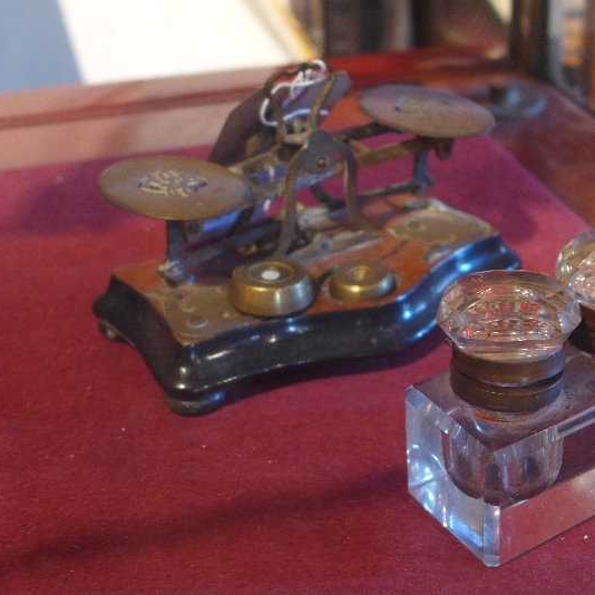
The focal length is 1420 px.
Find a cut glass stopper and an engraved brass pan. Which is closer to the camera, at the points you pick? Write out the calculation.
Cut glass stopper: pixel (508, 314), depth ≈ 51.8 cm
Engraved brass pan: pixel (174, 187), depth ≈ 57.1 cm
Comparison: 51.8 < 57.1
Answer: cut glass stopper
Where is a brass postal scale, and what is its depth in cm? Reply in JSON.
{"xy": [286, 245], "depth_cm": 61.4}
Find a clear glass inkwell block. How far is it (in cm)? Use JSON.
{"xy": [544, 416], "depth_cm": 50.5}
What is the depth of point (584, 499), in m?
0.529
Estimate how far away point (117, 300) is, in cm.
61.6
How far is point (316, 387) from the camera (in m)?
0.601
